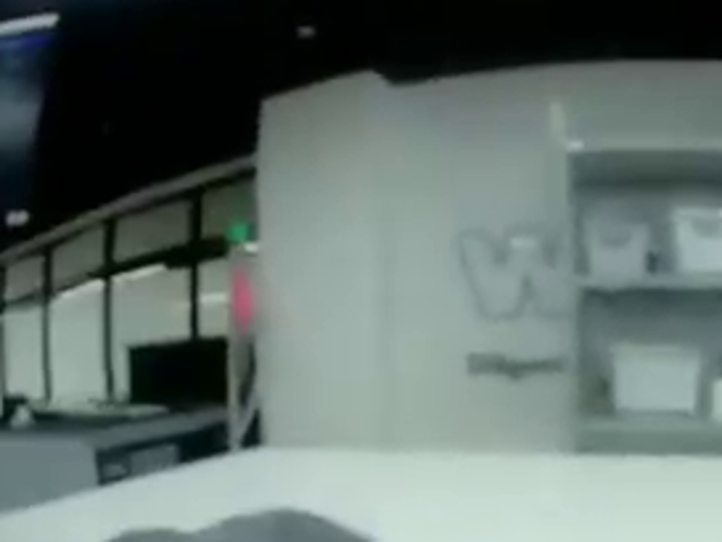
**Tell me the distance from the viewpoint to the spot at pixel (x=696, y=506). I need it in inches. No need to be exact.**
23 inches from the camera.

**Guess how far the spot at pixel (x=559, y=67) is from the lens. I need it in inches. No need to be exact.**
Somewhere near 112 inches.

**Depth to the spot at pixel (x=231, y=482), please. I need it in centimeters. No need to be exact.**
The depth is 88 centimeters.

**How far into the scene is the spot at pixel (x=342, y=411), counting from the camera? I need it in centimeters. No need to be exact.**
Somewhere near 293 centimeters.

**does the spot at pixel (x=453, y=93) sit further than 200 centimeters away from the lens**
yes

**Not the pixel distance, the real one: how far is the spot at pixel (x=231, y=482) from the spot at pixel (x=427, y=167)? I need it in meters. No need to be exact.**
Straight line: 2.41 meters.

